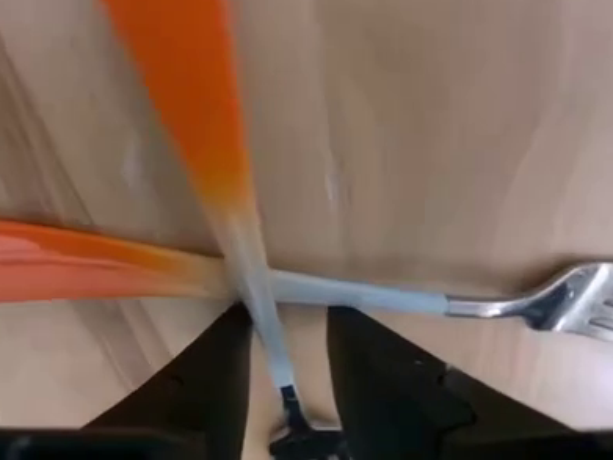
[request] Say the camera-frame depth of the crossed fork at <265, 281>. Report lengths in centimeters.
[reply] Close to 9.5 cm.
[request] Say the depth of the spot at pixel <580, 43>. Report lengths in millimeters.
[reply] Close to 81 mm.
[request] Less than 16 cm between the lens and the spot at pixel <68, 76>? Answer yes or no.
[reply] yes
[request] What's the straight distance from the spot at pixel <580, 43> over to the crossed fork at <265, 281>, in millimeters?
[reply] About 63 mm.
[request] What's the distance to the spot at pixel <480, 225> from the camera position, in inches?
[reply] Somewhere near 3.8 in.
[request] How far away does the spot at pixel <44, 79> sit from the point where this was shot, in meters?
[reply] The spot at pixel <44, 79> sits about 0.066 m away.
